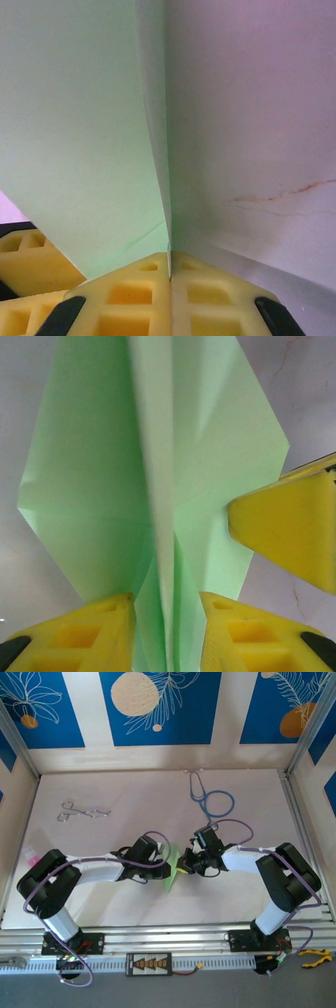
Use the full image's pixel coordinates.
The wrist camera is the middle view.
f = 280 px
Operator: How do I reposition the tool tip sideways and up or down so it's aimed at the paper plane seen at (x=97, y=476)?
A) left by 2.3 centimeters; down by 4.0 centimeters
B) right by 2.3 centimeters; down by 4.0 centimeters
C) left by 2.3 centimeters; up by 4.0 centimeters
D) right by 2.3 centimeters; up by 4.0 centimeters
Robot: C
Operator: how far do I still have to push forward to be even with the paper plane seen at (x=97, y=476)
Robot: 1.8 centimeters
